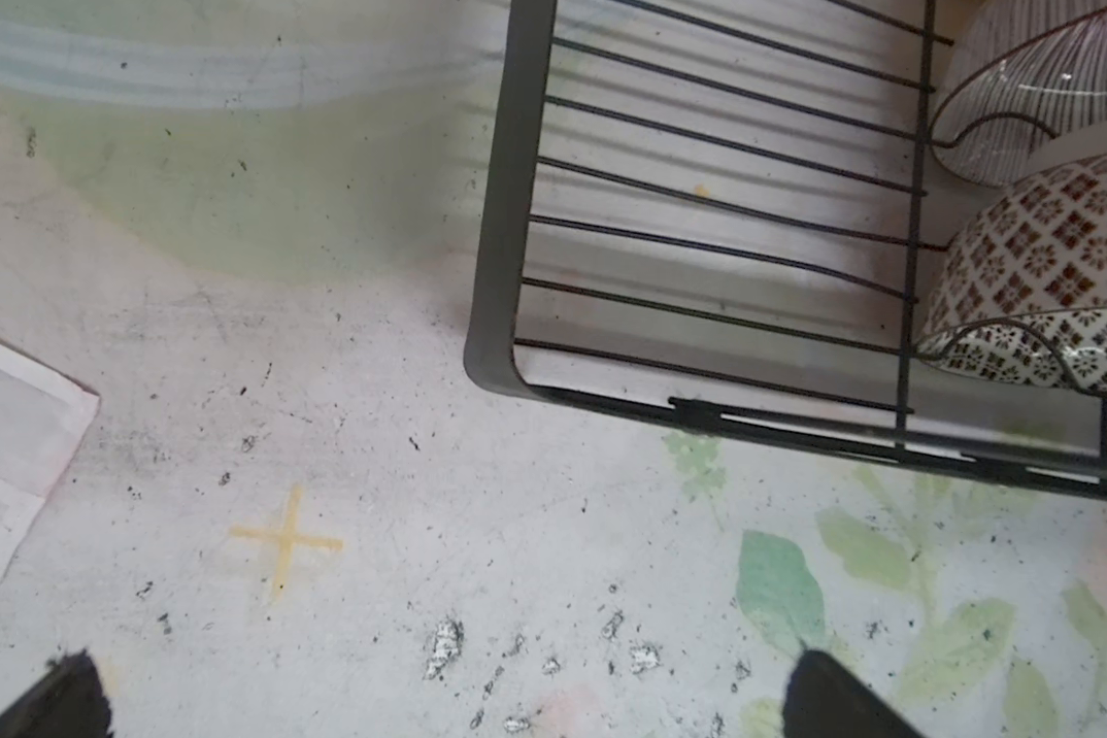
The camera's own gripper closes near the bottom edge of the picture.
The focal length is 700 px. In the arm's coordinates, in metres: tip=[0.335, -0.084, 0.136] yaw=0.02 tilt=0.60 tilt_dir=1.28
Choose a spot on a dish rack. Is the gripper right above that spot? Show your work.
Dish rack: at (725, 215)
Spot straight below the gripper: (362, 523)
Offset right in the picture ≈ 0.128 m
Offset up in the picture ≈ 0.095 m
Picture right, in the arm's axes = (cos(yaw), sin(yaw)) = (cos(0.02), sin(0.02)) = (1.000, 0.020)
Picture up, in the arm's axes = (-sin(yaw), cos(yaw)) = (-0.020, 1.000)
Move = offset right * picture right + offset up * picture up = 0.128 * (1.000, 0.020) + 0.095 * (-0.020, 1.000) = (0.126, 0.098) m
Target = tip + move = (0.335, -0.084) + (0.126, 0.098) = (0.461, 0.014) m
Length of the move = sqrt(0.126^2 + 0.098^2) = 0.160 m
Lined up (within 0.02 m)? 0.160 >= 0.02, so no
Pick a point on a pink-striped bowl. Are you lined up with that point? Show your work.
Pink-striped bowl: at (1103, 27)
Spot straight below the gripper: (362, 523)
Offset right in the picture ≈ 0.201 m
Offset up in the picture ≈ 0.133 m
Picture right, in the arm's axes = (cos(yaw), sin(yaw)) = (cos(0.02), sin(0.02)) = (1.000, 0.020)
Picture up, in the arm's axes = (-sin(yaw), cos(yaw)) = (-0.020, 1.000)
Move = offset right * picture right + offset up * picture up = 0.201 * (1.000, 0.020) + 0.133 * (-0.020, 1.000) = (0.198, 0.137) m
Target = tip + move = (0.335, -0.084) + (0.198, 0.137) = (0.533, 0.053) m
Length of the move = sqrt(0.198^2 + 0.137^2) = 0.241 m
Lined up (within 0.02 m)? 0.241 >= 0.02, so no
